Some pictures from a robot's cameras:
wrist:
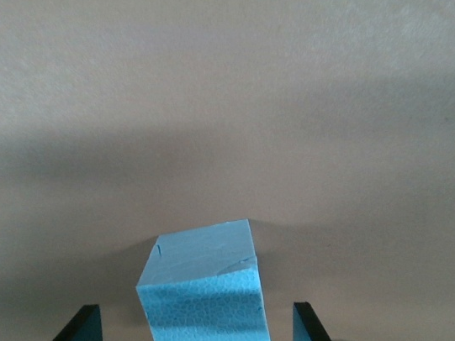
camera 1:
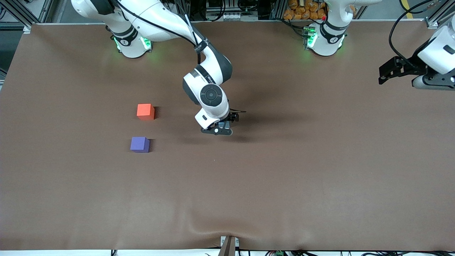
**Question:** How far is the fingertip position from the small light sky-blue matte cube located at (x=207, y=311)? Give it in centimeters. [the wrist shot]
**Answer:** roughly 1.1 centimeters

